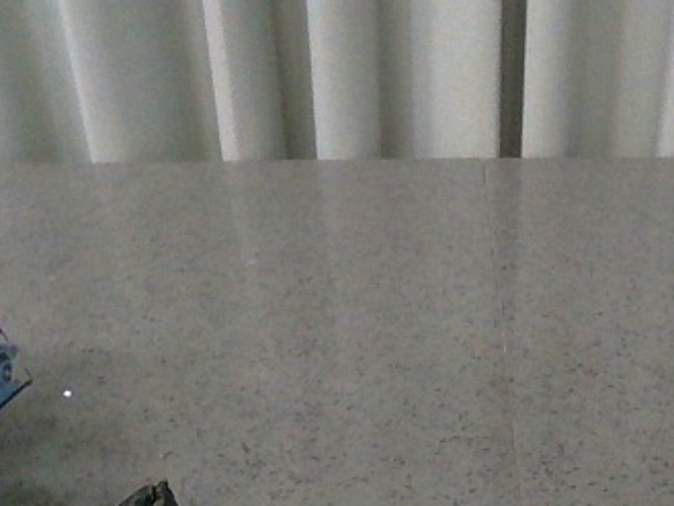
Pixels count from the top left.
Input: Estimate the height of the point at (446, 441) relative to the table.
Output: 0.0 cm
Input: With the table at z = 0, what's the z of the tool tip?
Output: 16.0 cm
